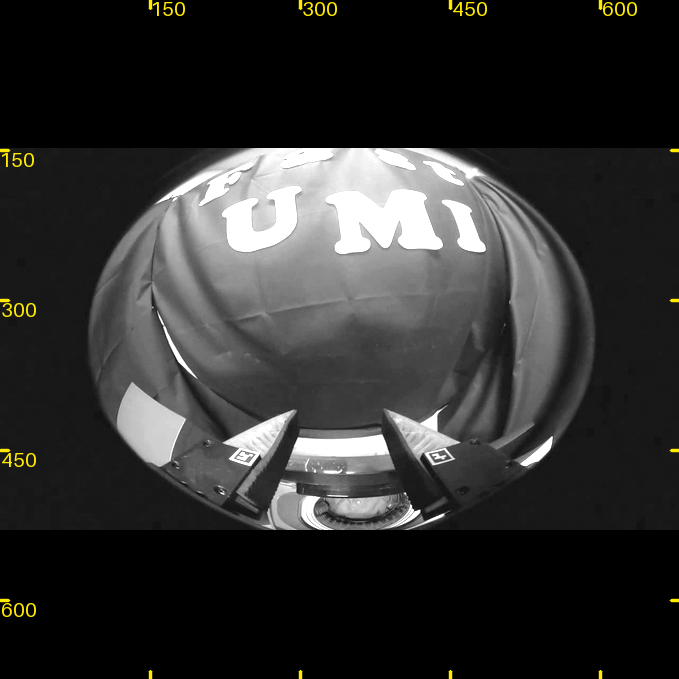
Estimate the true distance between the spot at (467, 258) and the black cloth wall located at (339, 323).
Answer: roughly 0.597 m
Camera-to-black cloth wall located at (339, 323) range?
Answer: roughly 0.603 m
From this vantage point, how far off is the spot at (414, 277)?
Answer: roughly 0.509 m
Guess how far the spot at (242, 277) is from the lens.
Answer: roughly 0.514 m
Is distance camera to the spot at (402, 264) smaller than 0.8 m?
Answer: yes
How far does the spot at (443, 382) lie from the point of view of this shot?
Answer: roughly 0.802 m
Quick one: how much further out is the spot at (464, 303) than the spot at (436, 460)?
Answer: roughly 0.507 m
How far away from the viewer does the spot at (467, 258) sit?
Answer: roughly 0.458 m
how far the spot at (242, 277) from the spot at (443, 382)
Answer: roughly 1.084 m
